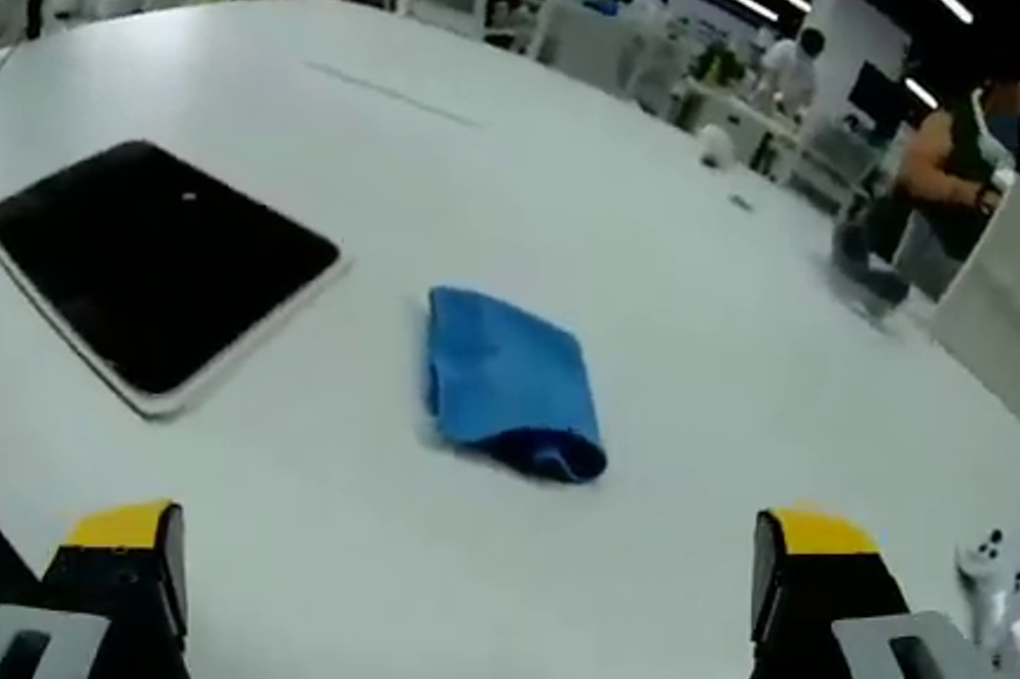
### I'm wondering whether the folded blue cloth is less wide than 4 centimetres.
No.

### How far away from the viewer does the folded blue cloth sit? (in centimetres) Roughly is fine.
24

